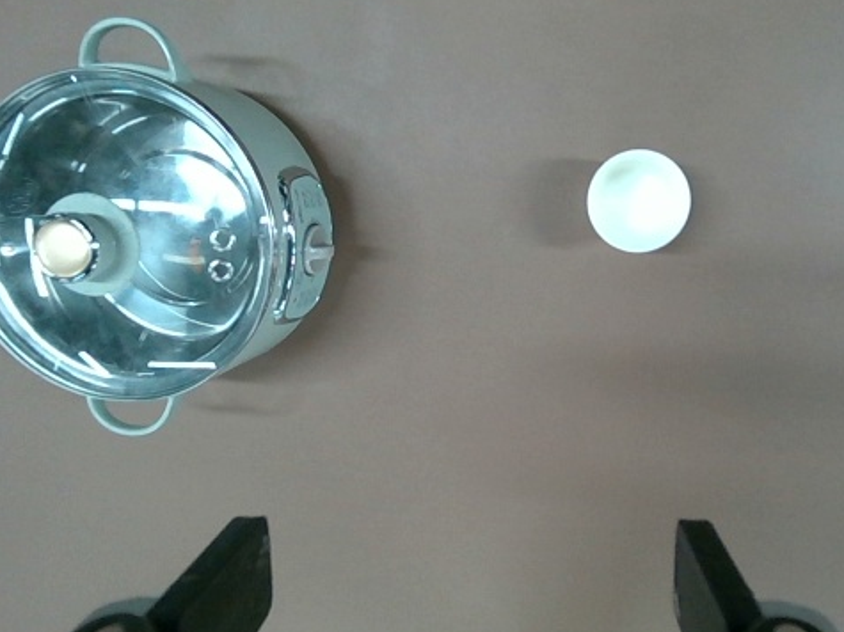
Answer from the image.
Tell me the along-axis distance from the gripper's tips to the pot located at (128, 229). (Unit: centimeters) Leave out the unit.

30.3

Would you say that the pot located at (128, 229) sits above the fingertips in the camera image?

yes

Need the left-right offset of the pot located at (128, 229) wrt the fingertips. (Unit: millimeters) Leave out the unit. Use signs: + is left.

250

